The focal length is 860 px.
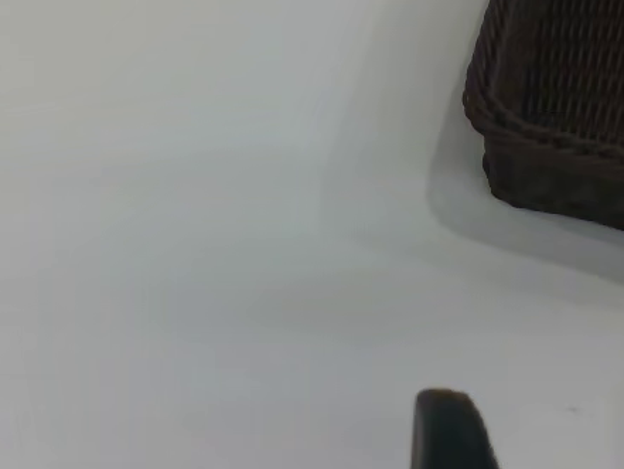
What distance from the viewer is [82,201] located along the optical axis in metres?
0.550

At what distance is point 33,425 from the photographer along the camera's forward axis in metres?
0.487

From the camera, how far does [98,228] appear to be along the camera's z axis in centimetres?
54.1

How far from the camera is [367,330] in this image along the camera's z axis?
0.503 m

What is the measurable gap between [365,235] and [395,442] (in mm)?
127

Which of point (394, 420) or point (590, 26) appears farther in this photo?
point (590, 26)

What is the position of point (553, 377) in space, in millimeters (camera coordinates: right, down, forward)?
(134, 80, 486)

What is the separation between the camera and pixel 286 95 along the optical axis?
1.902 feet

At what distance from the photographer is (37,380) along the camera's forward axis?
49.8 cm

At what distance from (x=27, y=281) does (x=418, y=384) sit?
0.243 metres

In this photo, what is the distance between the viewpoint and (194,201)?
547 millimetres

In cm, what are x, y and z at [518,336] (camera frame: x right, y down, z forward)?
(11.8, 5.8, 49.8)

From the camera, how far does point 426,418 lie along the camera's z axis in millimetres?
116

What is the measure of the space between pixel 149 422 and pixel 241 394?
5.4 cm

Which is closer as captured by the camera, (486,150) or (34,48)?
(486,150)

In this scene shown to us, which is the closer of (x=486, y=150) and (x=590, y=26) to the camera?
(x=486, y=150)

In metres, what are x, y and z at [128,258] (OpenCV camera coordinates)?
(-0.113, 0.015, 0.531)

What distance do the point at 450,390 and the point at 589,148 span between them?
0.152m

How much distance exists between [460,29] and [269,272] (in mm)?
218

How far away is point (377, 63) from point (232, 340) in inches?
8.48

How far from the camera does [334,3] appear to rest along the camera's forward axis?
0.612m
